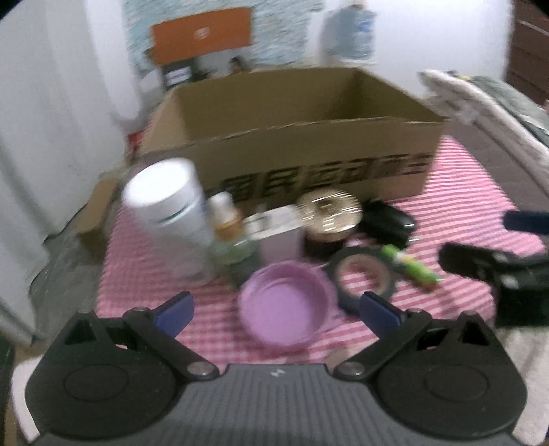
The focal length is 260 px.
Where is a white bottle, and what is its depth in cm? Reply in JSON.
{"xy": [164, 196], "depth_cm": 15.2}
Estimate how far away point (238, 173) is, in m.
0.213
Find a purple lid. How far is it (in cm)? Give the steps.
Location: (287, 304)
Opposite edges: (243, 289), (330, 320)
Size in pixels = sqrt((330 - 243)^2 + (320 - 289)^2) = 92 px
Physical size: about 7.1 cm
Depth = focal length * physical size / size in pixels = 260 * 7.1 / 92 = 20.1 cm
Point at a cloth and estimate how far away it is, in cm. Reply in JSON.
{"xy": [460, 206], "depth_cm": 27.5}
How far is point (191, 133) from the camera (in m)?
0.370
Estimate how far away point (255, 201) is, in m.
0.244
